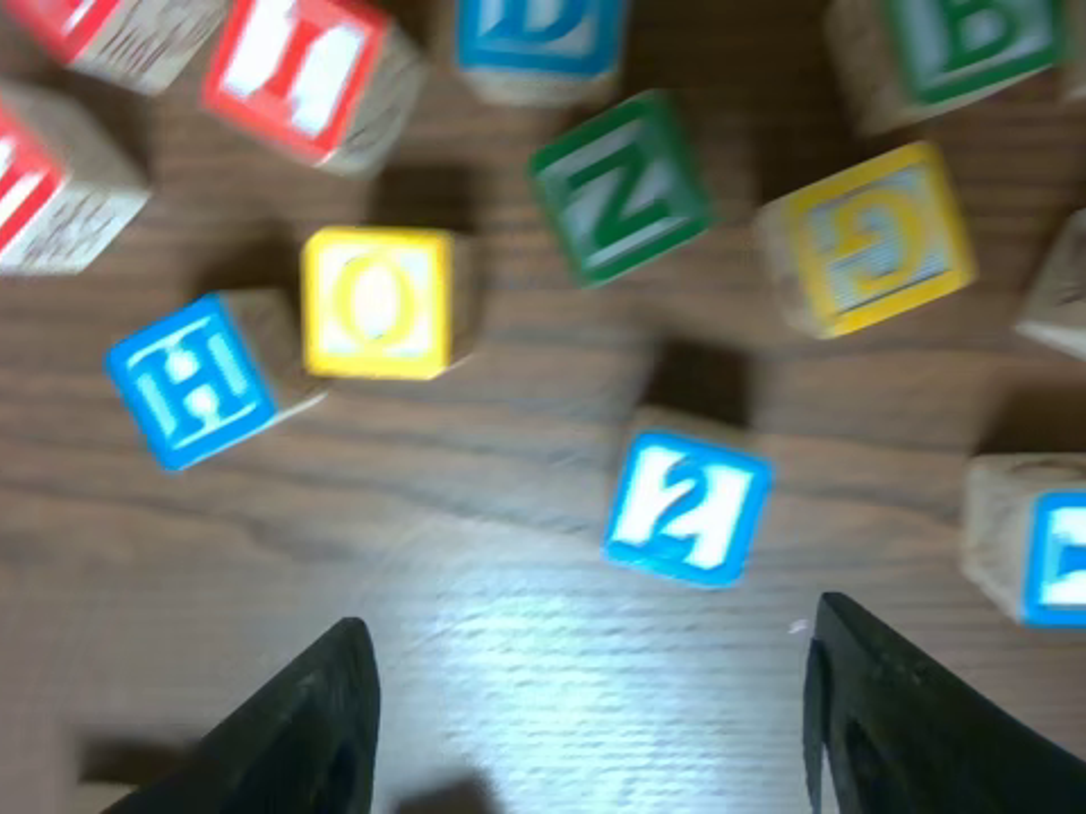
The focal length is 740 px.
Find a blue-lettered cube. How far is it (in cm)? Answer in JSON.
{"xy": [207, 374], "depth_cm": 15.8}
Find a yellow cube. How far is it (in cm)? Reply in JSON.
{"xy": [865, 240], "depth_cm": 14.4}
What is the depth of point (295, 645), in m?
0.202
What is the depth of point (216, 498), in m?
0.196
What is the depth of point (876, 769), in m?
0.076
